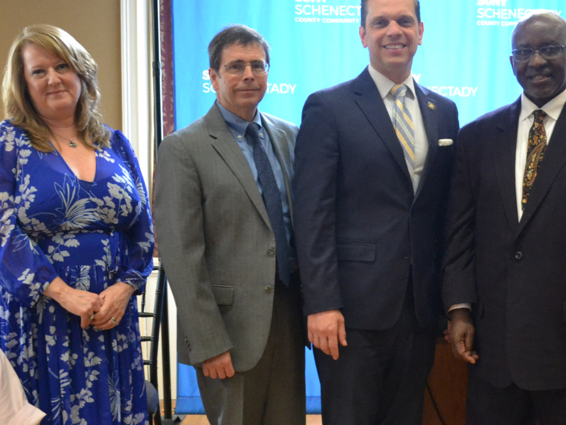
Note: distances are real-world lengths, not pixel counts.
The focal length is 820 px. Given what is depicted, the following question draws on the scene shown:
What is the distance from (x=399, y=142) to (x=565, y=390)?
32.1 inches

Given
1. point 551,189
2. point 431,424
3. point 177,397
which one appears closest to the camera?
point 551,189

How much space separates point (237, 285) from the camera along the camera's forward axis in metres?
2.33

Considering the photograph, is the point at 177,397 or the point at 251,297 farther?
the point at 177,397

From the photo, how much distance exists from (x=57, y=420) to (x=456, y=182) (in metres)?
1.28

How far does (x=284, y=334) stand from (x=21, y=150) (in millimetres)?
892

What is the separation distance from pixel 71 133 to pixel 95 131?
0.07 m

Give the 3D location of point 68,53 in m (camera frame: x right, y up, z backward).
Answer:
(-0.59, 0.43, -2.33)

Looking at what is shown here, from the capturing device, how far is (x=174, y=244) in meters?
2.31

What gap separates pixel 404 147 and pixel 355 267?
373mm

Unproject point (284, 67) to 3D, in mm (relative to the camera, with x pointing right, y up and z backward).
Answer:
(13, 779, -4479)

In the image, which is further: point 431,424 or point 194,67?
point 194,67

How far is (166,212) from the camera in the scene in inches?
91.8

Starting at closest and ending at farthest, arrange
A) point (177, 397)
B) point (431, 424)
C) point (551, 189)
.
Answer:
point (551, 189) < point (431, 424) < point (177, 397)

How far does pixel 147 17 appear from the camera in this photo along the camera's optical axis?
4534 mm

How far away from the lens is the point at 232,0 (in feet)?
14.6

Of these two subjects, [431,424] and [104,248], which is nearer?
[104,248]

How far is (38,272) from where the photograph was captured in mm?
2185

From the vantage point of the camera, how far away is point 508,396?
2.20 metres

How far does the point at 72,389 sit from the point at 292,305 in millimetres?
659

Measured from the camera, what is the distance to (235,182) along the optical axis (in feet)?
7.68

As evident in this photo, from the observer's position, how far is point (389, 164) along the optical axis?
2271 millimetres

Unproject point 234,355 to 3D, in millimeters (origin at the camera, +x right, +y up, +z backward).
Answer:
(-137, -405, -2321)
